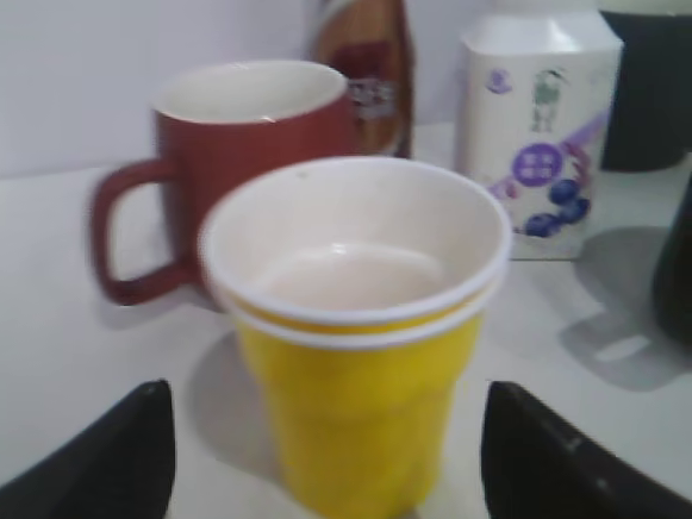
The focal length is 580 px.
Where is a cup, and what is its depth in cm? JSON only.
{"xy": [235, 122], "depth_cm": 19.9}
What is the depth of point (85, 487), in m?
0.080
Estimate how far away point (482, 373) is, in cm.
20.7
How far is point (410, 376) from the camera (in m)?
0.121
